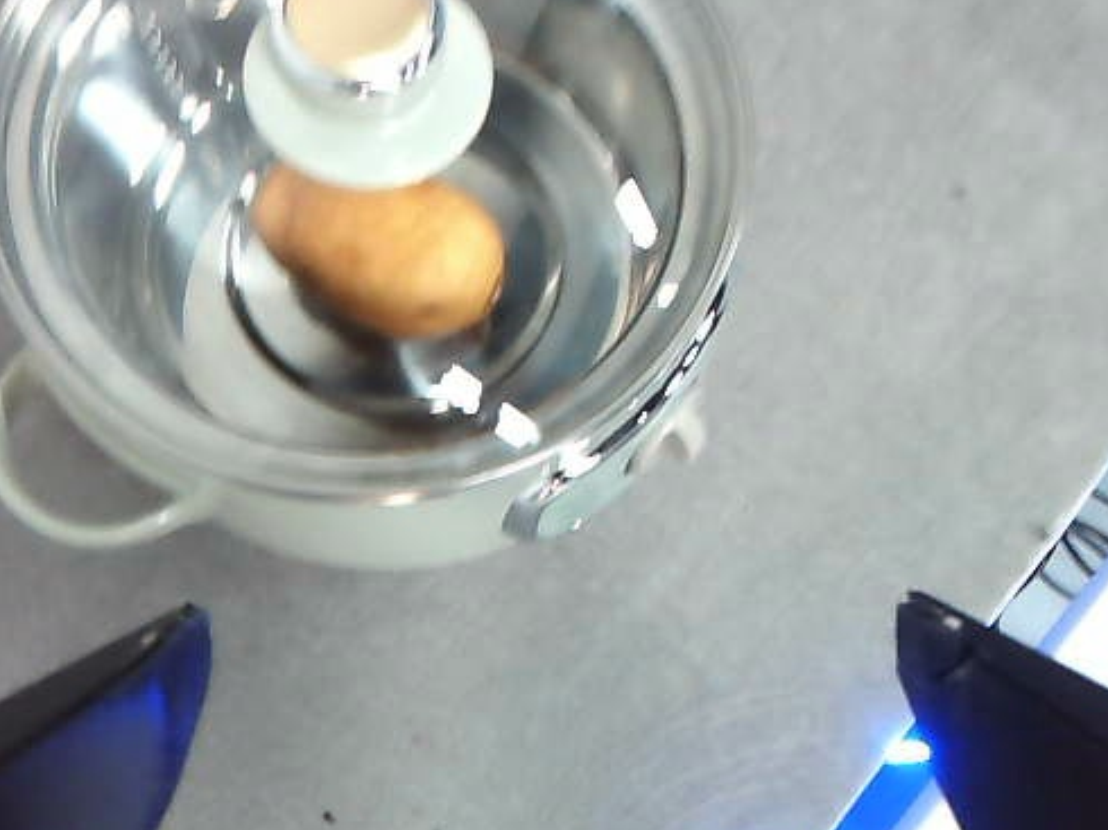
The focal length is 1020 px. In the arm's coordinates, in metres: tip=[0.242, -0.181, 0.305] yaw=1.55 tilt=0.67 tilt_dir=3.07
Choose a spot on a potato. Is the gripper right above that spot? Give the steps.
Potato: pixel (405, 263)
Spot straight below the gripper: (532, 715)
Error right in the picture ≈ -0.043 m
Error up in the picture ≈ 0.143 m
Picture right, in the arm's axes = (cos(yaw), sin(yaw)) = (cos(1.55), sin(1.55)) = (0.021, 1.000)
Picture up, in the arm's axes = (-sin(yaw), cos(yaw)) = (-1.000, 0.021)
Move = error right × picture right + error up × picture up = -0.043 × (0.021, 1.000) + 0.143 × (-1.000, 0.021) = (-0.144, -0.040) m
Target = tip + move = (0.242, -0.181) + (-0.144, -0.040) = (0.098, -0.221) m
Length of the move = √((-0.144)² + (-0.040)²) = 0.149 m
Lined up (within 0.02 m)? 0.149 ≥ 0.02, so no
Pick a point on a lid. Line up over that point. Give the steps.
Lid: pixel (530, 28)
Spot straight below the gripper: (532, 715)
Error right in the picture ≈ 0.000 m
Error up in the picture ≈ 0.256 m
Picture right, in the arm's axes = (cos(yaw), sin(yaw)) = (cos(1.55), sin(1.55)) = (0.021, 1.000)
Picture up, in the arm's axes = (-sin(yaw), cos(yaw)) = (-1.000, 0.021)
Move = error right × picture right + error up × picture up = 0.000 × (0.021, 1.000) + 0.256 × (-1.000, 0.021) = (-0.256, 0.005) m
Target = tip + move = (0.242, -0.181) + (-0.256, 0.005) = (-0.014, -0.176) m
Length of the move = √((-0.256)² + 0.005²) = 0.256 m
Lined up to begin with (within 0.02 m)? 0.256 ≥ 0.02, so no
